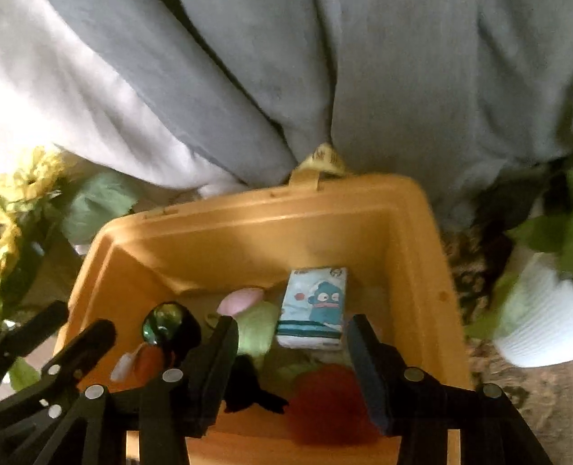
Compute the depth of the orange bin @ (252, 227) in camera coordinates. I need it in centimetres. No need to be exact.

about 22 centimetres

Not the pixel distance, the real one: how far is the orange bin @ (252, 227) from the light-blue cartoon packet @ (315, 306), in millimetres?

about 81 millimetres

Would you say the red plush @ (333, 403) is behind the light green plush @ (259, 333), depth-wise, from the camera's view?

no

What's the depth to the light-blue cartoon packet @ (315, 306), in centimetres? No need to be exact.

about 22 centimetres

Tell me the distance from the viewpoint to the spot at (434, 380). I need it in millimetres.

about 65 millimetres

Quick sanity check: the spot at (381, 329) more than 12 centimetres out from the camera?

yes

